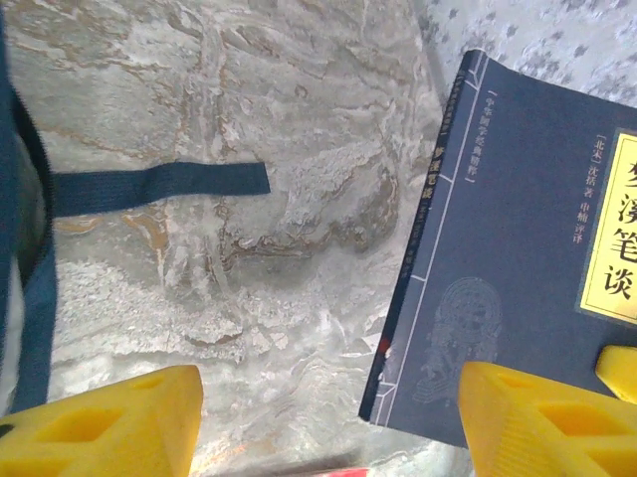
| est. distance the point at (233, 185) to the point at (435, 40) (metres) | 0.442 |
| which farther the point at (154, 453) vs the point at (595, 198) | point at (595, 198) |
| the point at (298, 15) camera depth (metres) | 0.346 |
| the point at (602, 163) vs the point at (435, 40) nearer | point at (602, 163) |
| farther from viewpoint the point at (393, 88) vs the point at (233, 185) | point at (393, 88) |
